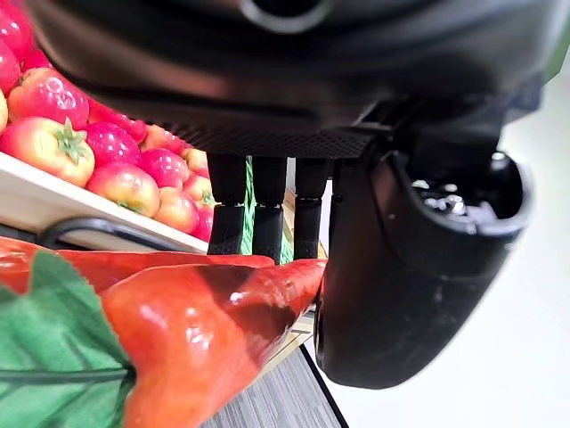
The depth of pixel (327, 135) is 0.087 m.
The image puts pixel (168, 191) at a depth of 0.361 m.
Between pixel (168, 191) and pixel (432, 347), the distance is 0.370 m.
Pixel (432, 347) sits 0.061 m from the camera.
The z-distance from the camera to pixel (52, 141) is 0.247 m.
The range from the camera to pixel (205, 280) is 0.063 m.
